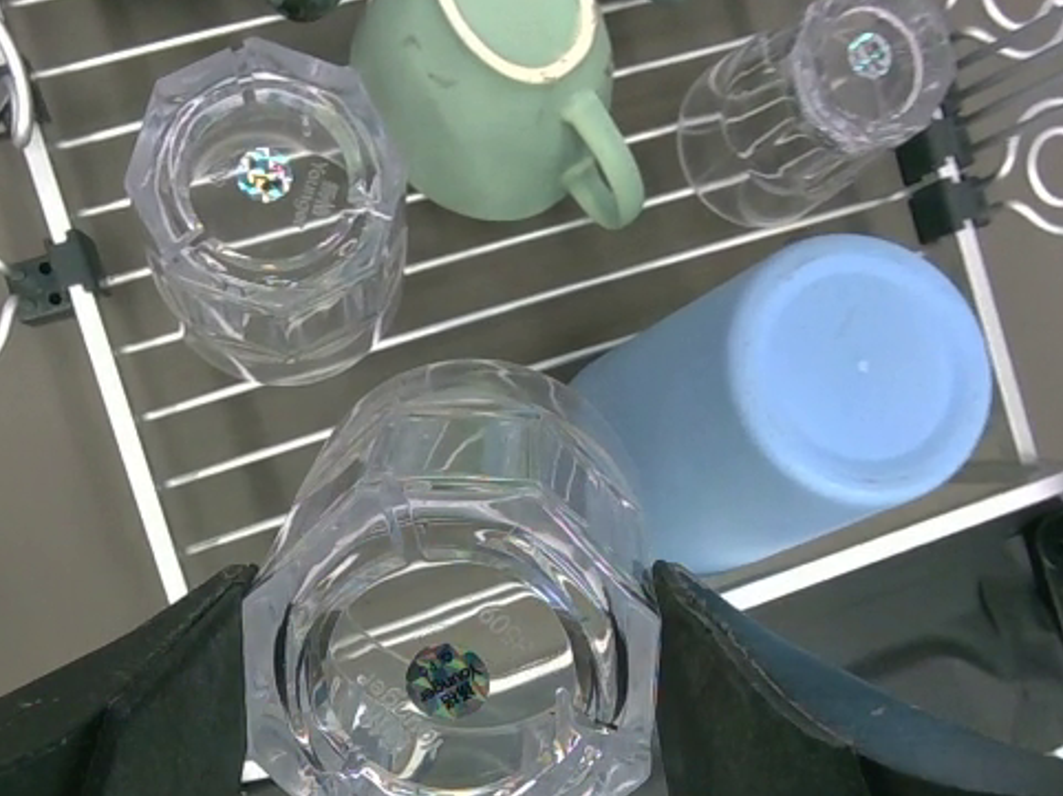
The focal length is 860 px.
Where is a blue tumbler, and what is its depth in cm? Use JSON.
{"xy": [812, 395], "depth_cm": 18.0}
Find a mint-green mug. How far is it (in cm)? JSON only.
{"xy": [484, 54], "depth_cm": 24.0}
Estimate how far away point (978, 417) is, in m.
0.182
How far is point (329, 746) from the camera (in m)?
0.131
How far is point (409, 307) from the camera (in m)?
0.342
